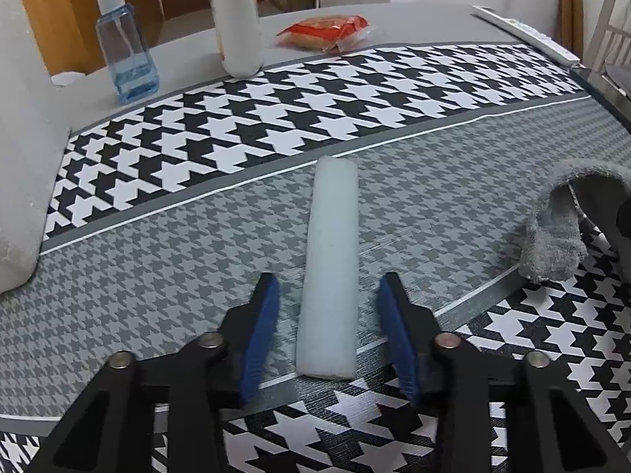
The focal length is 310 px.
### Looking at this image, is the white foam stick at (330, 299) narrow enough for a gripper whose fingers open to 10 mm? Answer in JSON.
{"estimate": false}

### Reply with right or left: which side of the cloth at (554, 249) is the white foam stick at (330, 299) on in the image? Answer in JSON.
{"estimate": "left"}

